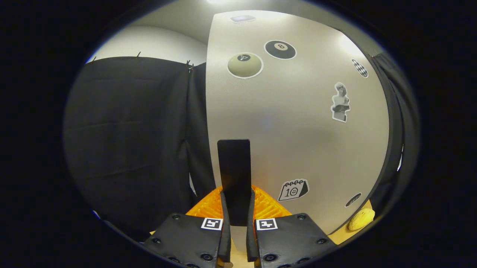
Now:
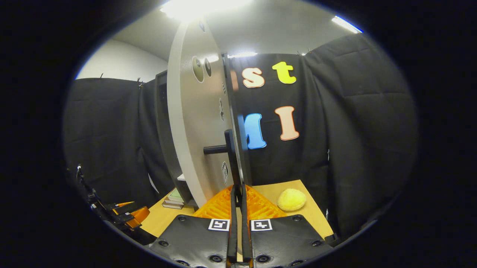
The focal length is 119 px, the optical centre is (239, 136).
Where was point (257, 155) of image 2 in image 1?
hidden
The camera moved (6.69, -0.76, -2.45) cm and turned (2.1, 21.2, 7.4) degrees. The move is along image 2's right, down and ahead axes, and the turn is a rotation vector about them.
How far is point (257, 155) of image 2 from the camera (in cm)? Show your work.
Same point in image 1: hidden, so can't triangulate
Estimated depth ≈ 36.7 cm
